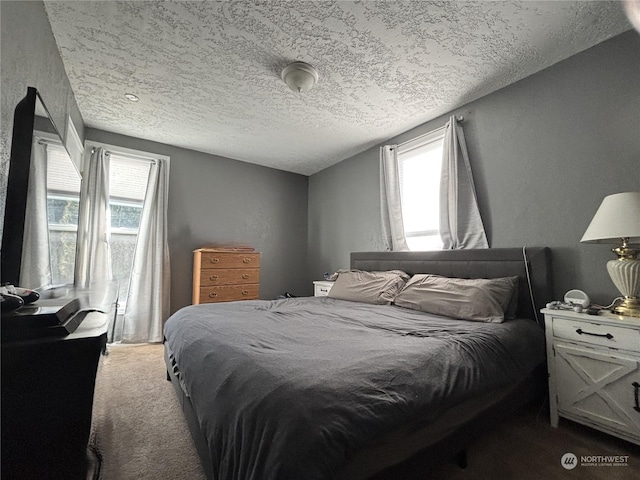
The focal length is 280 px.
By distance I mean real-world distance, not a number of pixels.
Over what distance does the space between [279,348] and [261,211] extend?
11.3 feet

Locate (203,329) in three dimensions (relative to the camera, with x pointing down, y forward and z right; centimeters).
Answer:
(49, 156, -64)

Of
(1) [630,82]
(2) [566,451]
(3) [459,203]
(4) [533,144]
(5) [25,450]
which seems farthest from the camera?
(3) [459,203]

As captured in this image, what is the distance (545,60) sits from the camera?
2.11 meters

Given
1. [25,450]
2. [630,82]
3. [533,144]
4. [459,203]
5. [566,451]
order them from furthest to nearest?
[459,203], [533,144], [630,82], [566,451], [25,450]

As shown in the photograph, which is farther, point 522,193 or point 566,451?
point 522,193

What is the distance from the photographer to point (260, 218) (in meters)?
4.43

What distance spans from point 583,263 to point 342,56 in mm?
2205

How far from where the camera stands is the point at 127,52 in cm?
204

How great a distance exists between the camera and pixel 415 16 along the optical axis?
5.64 ft

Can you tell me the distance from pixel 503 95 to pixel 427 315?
78.5 inches

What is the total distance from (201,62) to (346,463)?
254cm

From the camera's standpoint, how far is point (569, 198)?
79.9 inches

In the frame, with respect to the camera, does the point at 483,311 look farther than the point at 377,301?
No

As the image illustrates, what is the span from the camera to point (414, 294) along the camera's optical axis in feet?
7.62

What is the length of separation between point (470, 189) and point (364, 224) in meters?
1.46

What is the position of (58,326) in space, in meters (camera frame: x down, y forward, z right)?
(0.24, 0.80, -0.73)

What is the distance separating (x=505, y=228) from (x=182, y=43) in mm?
2818

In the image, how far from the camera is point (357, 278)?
2881 mm

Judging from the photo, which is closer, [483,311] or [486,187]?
[483,311]

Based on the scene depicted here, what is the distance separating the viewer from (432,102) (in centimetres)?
266

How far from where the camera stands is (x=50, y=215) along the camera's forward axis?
61.9 inches

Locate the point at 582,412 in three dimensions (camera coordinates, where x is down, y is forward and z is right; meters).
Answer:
(0.96, 1.58, 1.45)
